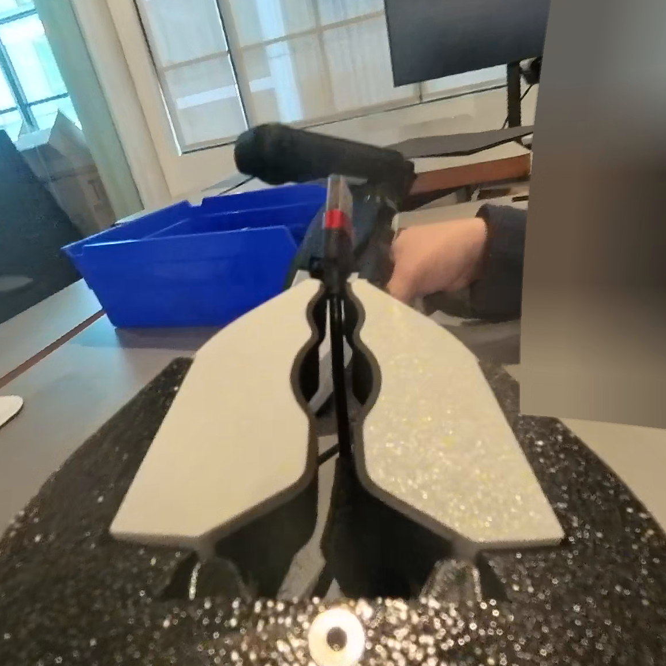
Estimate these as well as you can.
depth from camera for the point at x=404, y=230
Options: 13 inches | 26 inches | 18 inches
13 inches

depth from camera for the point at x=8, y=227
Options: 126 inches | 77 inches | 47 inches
47 inches

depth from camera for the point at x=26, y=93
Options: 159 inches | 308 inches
159 inches

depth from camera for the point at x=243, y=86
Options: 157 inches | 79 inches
157 inches

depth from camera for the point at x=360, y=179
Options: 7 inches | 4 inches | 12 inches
12 inches

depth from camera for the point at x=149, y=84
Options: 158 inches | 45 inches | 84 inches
158 inches

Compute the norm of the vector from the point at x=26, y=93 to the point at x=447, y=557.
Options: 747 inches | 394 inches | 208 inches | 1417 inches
208 inches

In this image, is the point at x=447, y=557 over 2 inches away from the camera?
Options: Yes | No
Yes

